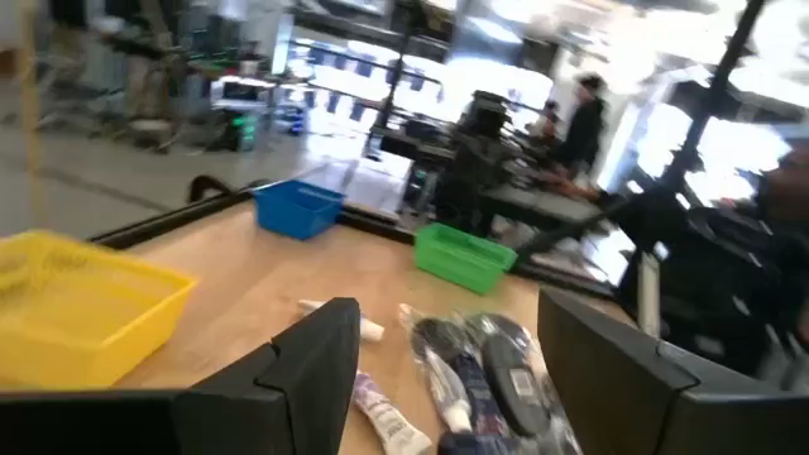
Operator: Without touching the camera, which way should the yellow tray at <91, 303> be moved sideways so that it's centred horizontally in the frame?
Robot: right
Operator: With respect to the shave butter tube at <395, 436>, what is the relative position of the yellow tray at <91, 303> along the camera's left/right, up/down and forward/back axes? I need it in cm. A rough figure will do.
Robot: left: 27 cm, up: 9 cm and forward: 5 cm
